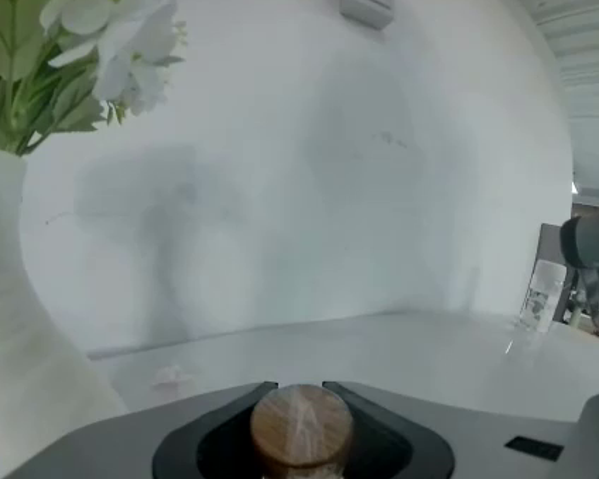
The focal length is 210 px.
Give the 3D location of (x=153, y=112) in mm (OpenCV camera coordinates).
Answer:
(-194, -179, 242)

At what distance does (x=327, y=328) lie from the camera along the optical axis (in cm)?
33.6

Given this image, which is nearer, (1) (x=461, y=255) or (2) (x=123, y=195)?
(2) (x=123, y=195)

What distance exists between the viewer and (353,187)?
34.0cm

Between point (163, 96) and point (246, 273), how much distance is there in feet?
0.91

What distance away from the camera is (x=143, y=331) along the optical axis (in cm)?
26.4

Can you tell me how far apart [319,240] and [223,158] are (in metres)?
0.18

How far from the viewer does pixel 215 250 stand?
289 mm

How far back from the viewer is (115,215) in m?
0.24

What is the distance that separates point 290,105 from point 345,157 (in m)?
0.11

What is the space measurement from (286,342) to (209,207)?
225mm

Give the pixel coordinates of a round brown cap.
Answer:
(304, 435)

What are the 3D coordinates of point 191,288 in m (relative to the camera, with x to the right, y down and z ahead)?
(-0.157, 0.068, 0.283)

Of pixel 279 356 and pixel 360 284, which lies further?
pixel 360 284

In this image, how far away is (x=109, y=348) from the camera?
247 mm

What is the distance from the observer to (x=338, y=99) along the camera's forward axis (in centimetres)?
31.5

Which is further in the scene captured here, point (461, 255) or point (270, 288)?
point (461, 255)

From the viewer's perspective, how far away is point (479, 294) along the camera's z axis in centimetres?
49.8
